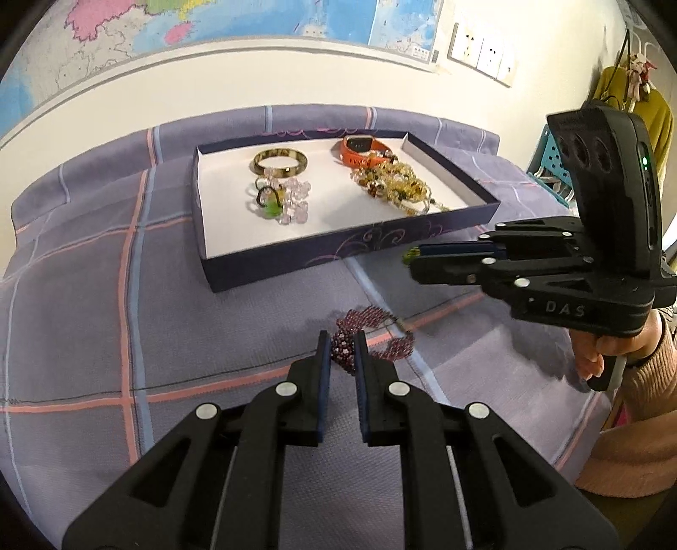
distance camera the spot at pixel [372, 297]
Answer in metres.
0.175 m
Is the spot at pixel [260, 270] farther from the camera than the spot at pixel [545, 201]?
No
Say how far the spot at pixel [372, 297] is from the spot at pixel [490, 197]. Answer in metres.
0.203 m
